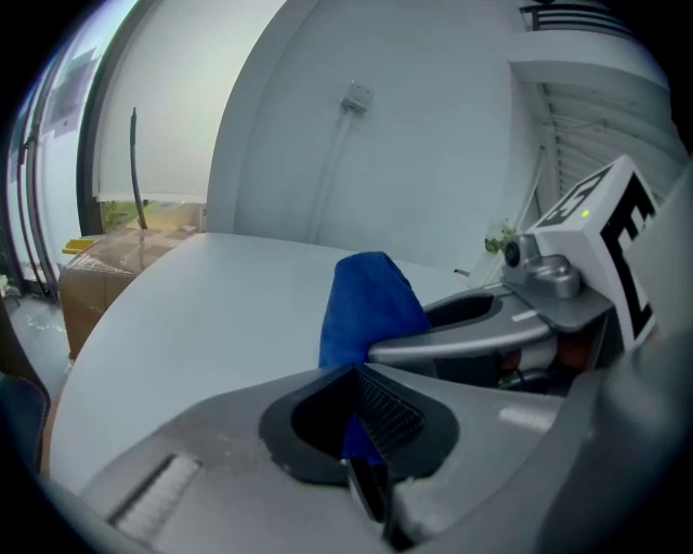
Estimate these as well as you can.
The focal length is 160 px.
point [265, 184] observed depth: 424 millimetres
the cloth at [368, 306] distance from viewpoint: 96 millimetres
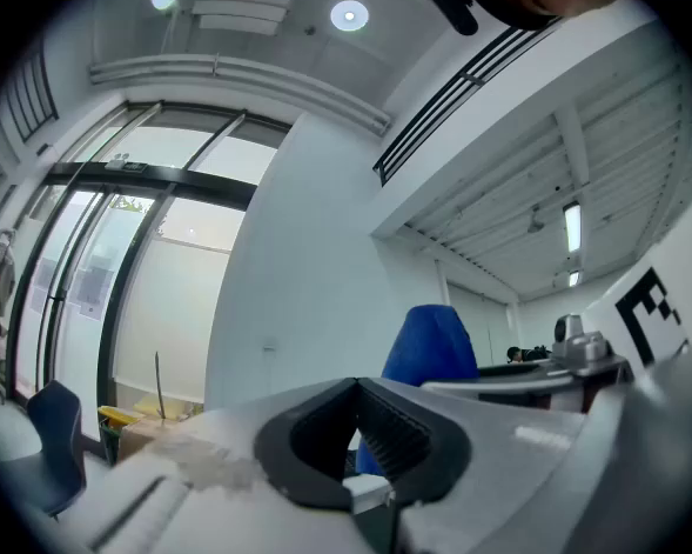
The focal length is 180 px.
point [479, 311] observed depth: 2861 millimetres
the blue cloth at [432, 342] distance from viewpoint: 118 millimetres
